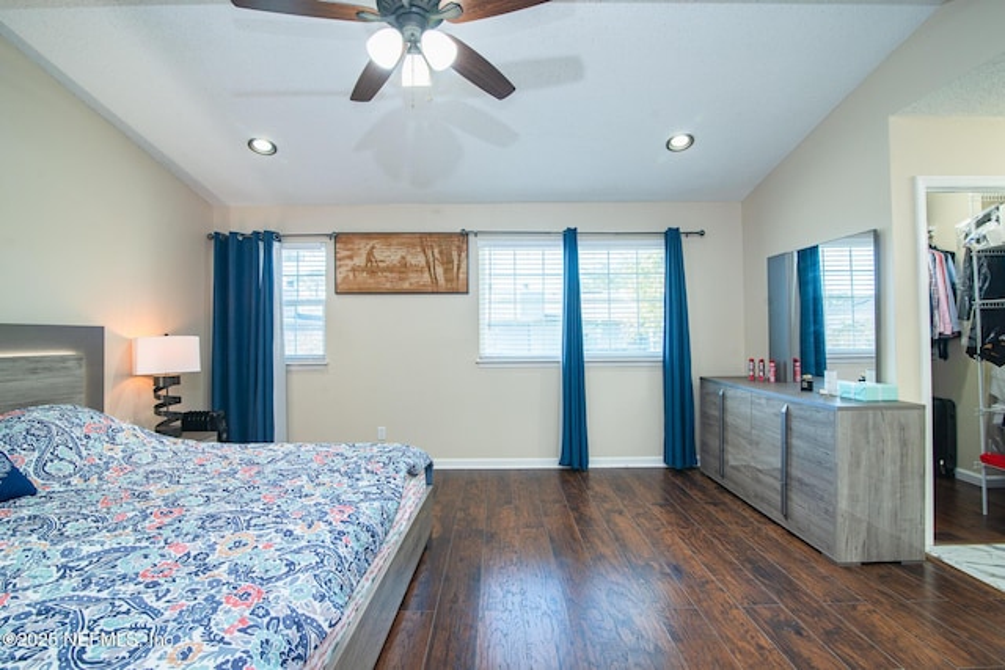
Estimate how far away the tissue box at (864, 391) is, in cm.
241.8
